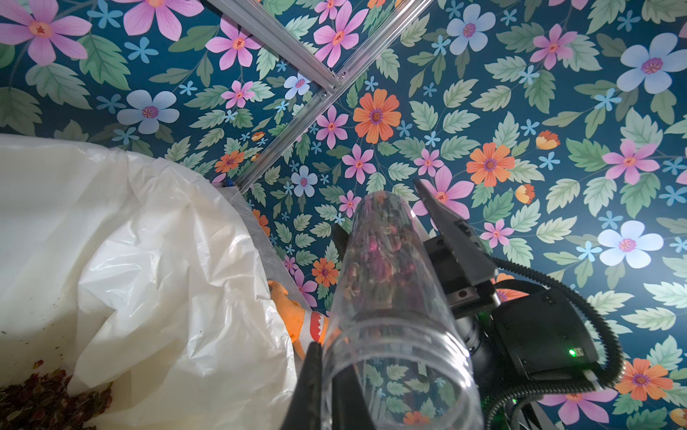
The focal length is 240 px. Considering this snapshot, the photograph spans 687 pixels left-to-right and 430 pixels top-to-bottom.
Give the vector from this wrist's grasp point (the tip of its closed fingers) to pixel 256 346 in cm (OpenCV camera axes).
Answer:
(-6.6, 5.4, 11.1)

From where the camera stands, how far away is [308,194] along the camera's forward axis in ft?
2.262

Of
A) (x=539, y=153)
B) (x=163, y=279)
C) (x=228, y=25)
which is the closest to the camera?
(x=163, y=279)

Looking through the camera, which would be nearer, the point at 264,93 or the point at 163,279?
the point at 163,279

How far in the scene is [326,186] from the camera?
0.667 metres

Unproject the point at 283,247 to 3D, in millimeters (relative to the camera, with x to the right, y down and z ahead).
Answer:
(-154, 91, 756)

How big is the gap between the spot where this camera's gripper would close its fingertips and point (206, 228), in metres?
0.170

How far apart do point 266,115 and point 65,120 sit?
13.13 inches

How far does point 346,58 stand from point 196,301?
1.794 ft

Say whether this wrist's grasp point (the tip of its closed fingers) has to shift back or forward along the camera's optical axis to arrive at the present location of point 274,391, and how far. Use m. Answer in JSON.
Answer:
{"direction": "forward", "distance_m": 0.094}

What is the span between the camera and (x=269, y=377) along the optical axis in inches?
7.69

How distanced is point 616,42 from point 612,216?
0.291 m

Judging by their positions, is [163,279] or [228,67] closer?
[163,279]

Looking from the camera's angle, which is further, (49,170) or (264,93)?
(264,93)

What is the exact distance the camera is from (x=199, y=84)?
392 millimetres

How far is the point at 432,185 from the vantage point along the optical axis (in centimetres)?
56.7

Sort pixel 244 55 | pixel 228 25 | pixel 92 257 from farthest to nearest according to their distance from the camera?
pixel 244 55 > pixel 228 25 > pixel 92 257

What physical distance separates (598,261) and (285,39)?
2.312ft

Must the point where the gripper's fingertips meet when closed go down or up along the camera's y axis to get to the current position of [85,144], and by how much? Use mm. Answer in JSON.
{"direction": "up", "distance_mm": 96}

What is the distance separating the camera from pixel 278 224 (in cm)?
74.7

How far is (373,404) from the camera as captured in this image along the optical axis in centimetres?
8.2

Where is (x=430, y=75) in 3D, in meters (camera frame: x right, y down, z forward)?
(0.217, -0.291, 0.526)

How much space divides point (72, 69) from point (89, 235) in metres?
0.224

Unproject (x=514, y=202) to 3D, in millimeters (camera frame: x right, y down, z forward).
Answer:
(393, -29, 515)

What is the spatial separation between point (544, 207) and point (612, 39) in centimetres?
28.9

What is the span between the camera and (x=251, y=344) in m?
0.208

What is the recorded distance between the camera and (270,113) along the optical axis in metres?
0.567
